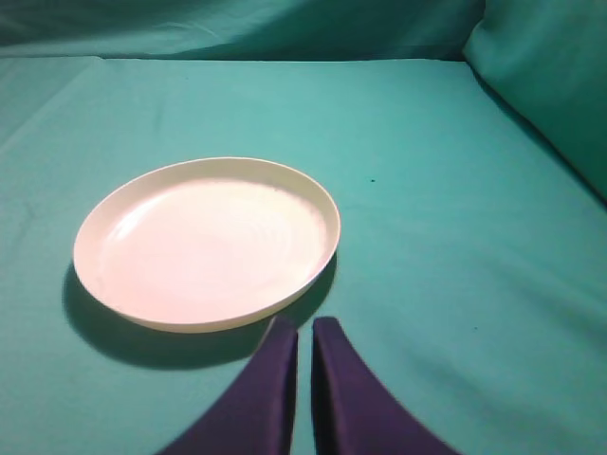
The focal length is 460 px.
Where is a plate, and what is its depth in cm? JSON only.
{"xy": [204, 243], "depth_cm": 34.9}
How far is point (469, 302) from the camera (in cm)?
30.5
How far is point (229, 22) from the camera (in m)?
0.66
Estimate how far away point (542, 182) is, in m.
0.42
